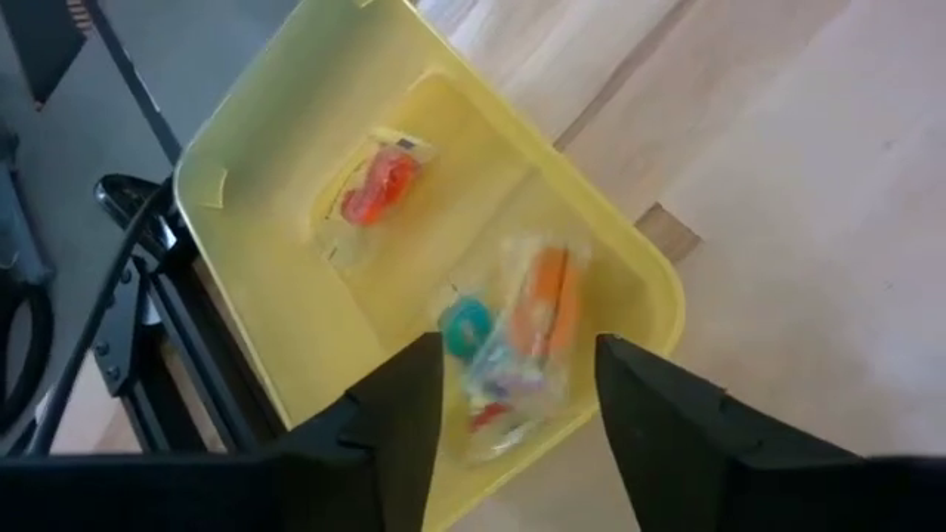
What is the current distance between the fingertips and the red sweet at (376, 186)? Measure in centimetres. 14.0 cm
Could you work out the full three-part move from my fingertips to the yellow bin at (281, 163)? Measure in centimetres. left: 10.4 cm / up: 2.6 cm / forward: 13.5 cm
Estimate how much forward motion is left before the fingertips come level with the orange sweet at (540, 302). Measure in centimetres. 6.4 cm
Can you confirm the jaws are lined up with the orange sweet at (540, 302) to within 3 cm? (yes/no) yes
